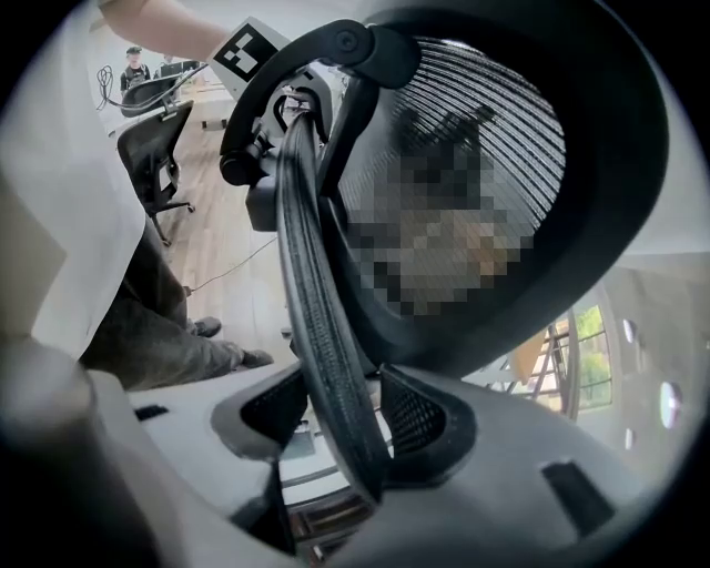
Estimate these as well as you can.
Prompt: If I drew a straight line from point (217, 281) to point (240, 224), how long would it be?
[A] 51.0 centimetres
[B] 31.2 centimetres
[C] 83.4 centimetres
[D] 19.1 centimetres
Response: [A] 51.0 centimetres

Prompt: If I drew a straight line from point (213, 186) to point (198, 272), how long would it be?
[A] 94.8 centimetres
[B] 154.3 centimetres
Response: [A] 94.8 centimetres

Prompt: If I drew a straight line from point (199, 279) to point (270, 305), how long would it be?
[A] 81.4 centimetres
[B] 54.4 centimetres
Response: [B] 54.4 centimetres

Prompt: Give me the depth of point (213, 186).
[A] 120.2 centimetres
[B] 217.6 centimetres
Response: [A] 120.2 centimetres

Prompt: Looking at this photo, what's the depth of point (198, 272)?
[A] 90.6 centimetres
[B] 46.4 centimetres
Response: [A] 90.6 centimetres

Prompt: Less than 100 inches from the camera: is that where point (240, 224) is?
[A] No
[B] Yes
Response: [B] Yes

